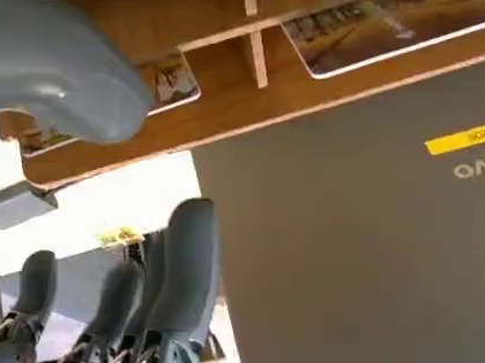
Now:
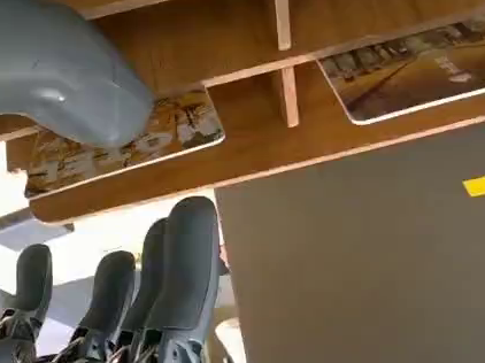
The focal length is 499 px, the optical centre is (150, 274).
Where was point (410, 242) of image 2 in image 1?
[378, 200]
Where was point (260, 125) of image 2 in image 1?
[232, 86]
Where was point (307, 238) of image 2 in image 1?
[282, 200]
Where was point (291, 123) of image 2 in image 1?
[260, 84]
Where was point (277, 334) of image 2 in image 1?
[257, 290]
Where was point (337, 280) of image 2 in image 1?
[311, 238]
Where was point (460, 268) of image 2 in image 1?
[423, 221]
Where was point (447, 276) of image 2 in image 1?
[411, 228]
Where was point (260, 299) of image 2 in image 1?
[240, 258]
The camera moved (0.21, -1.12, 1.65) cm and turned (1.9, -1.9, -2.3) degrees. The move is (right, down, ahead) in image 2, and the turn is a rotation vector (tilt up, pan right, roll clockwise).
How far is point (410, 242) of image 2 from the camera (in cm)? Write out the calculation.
Same point in image 1: (378, 200)
Lens distortion: small
Without the rotation = (378, 200) rotated by (-1.9, 1.9, 2.3) degrees = (400, 225)
Disparity in y = 225 − 242 = -17 px
Pixels from centre = 225 − 274 = -49 px
Depth = (focal length × move down − pixels from centre × move ahead) / disparity = (499 × (-1.12) − (-49) × 1.65) / (-17) = (-558.88 − (-80.85)) / (-17) = -478.03 / (-17) = 28.1 cm
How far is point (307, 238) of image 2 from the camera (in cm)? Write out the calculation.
Same point in image 1: (282, 200)
Lens distortion: small
Without the rotation = (282, 200) rotated by (-1.9, 1.9, 2.3) degrees = (302, 222)
Disparity in y = 222 − 238 = -16 px
Pixels from centre = 222 − 274 = -52 px
Depth = (focal length × move down − pixels from centre × move ahead) / disparity = (499 × (-1.12) − (-52) × 1.65) / (-16) = (-558.88 − (-85.8)) / (-16) = -473.08 / (-16) = 29.6 cm
